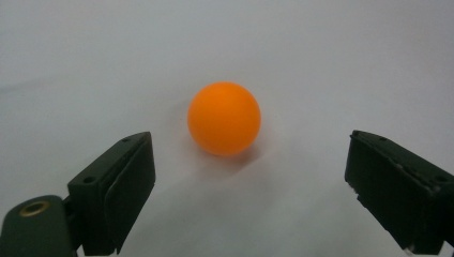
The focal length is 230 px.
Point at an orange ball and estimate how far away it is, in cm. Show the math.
Pixel: (224, 109)
Opposite edges: (198, 92), (249, 144)
Size in the image = sqrt((249 - 198)**2 + (144 - 92)**2) = 73 px
Real size ~ 3.8 cm
Distance = focal length * real size / size in the image = 230 * 3.8 / 73 = 12.0 cm
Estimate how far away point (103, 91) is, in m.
0.157
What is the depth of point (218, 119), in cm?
11.3
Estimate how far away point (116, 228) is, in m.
0.066
